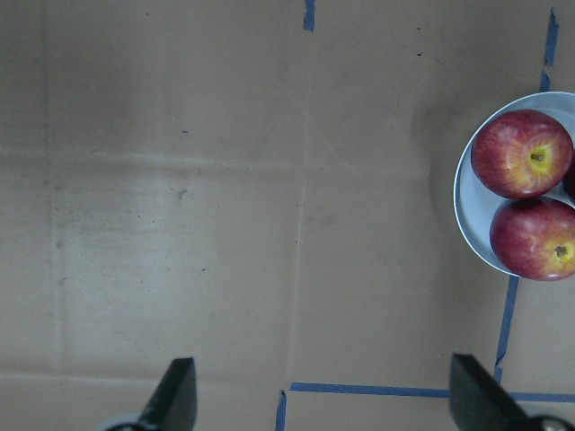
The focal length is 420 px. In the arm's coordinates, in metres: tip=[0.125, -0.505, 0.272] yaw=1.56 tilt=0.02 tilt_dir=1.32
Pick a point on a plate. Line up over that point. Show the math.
Plate: pixel (476, 204)
Spot straight below the gripper: (297, 244)
Offset right in the image ~ 0.179 m
Offset up in the image ~ 0.039 m
Image right, in the arm's axes = (cos(yaw), sin(yaw)) = (cos(1.56), sin(1.56)) = (0.011, 1.000)
Image up, in the arm's axes = (-sin(yaw), cos(yaw)) = (-1.000, 0.011)
Move = offset right * image right + offset up * image up = 0.179 * (0.011, 1.000) + 0.039 * (-1.000, 0.011) = (-0.037, 0.179) m
New position = tip + move = (0.125, -0.505) + (-0.037, 0.179) = (0.088, -0.326) m
Length of the move = sqrt((-0.037)**2 + 0.179**2) = 0.183 m
Lined up before moving (within 0.02 m)? 0.183 >= 0.02, so no
